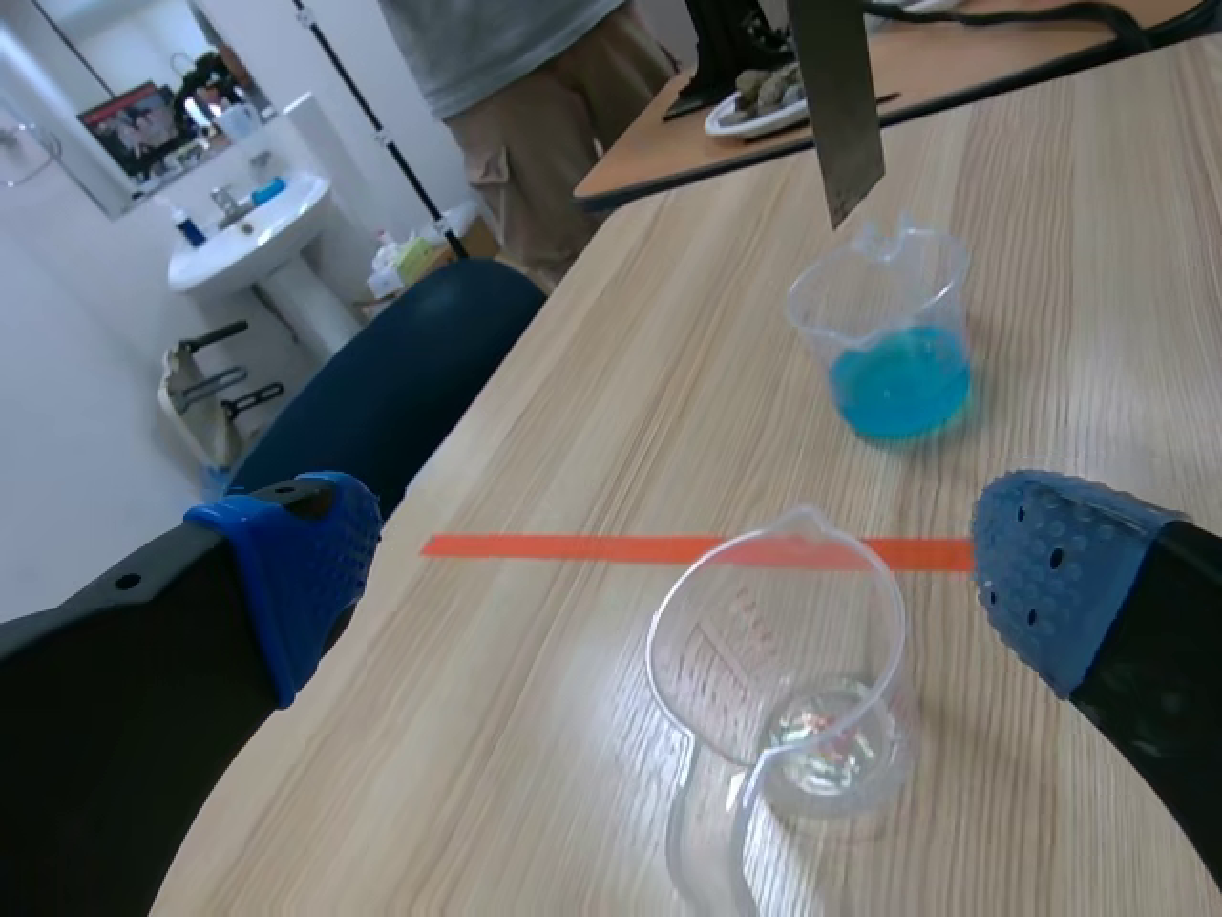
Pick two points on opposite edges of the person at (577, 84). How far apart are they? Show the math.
Actual span ~ 37.7 cm
Edges: (459, 146), (652, 46)
Apparent span = sqrt((652 - 459)**2 + (146 - 46)**2) = 217 px
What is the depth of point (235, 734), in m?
0.088
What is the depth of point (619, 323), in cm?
68.0
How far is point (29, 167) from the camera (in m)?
2.076
